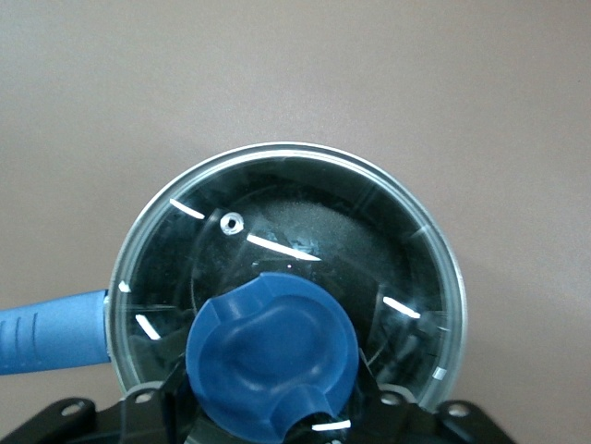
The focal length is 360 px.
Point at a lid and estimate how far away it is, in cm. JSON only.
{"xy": [312, 213], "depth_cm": 19.1}
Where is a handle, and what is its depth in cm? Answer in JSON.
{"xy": [58, 333], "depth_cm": 18.1}
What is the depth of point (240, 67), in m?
0.26
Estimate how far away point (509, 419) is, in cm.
25.5
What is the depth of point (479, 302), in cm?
25.4
